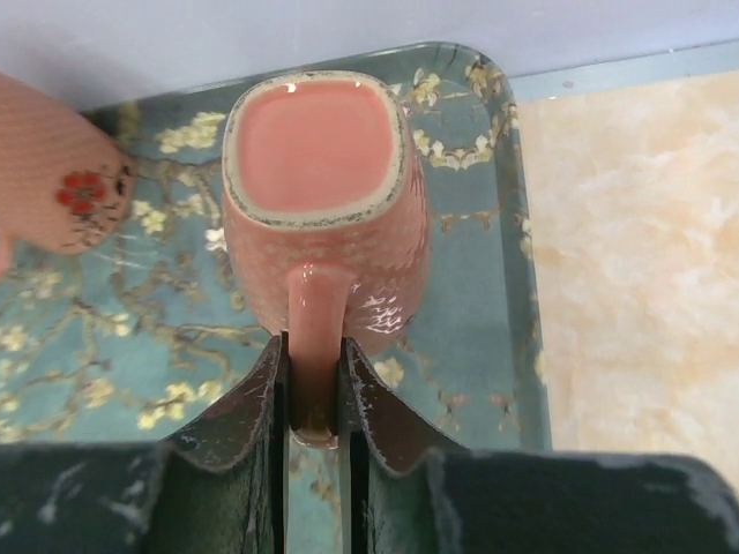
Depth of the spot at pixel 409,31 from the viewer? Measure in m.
The camera is 0.256 m from the spot at pixel 409,31.
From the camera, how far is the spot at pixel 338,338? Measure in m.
Roughly 0.125 m.
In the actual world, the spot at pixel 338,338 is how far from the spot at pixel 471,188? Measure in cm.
roughly 15.1 cm
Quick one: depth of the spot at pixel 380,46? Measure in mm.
I'd say 266 mm.
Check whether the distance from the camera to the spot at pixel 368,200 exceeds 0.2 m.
no
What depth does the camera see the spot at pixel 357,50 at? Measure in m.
0.269 m from the camera.
